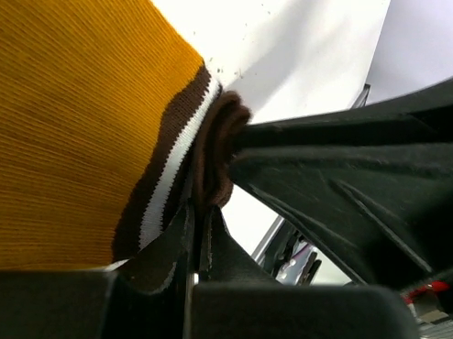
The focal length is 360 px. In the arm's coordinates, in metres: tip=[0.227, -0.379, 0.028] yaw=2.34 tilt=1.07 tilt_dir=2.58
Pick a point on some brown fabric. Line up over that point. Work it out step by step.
Brown fabric: at (228, 116)
Where the gripper would land: (176, 199)
Error right in the image ≈ 0.026 m
Error up in the image ≈ 0.031 m
Image right, in the arm's axes = (cos(yaw), sin(yaw)) = (cos(2.34), sin(2.34)) = (-0.696, 0.718)
Image up, in the arm's axes = (-sin(yaw), cos(yaw)) = (-0.718, -0.696)
Move = error right · image right + error up · image up = 0.026 · (-0.696, 0.718) + 0.031 · (-0.718, -0.696) = (-0.040, -0.003) m
New position = tip + move = (0.227, -0.379) + (-0.040, -0.003) = (0.187, -0.382) m
Distance to move = √((-0.040)² + (-0.003)²) = 0.040 m
Lined up before the move (within 0.02 m)? 0.040 ≥ 0.02, so no
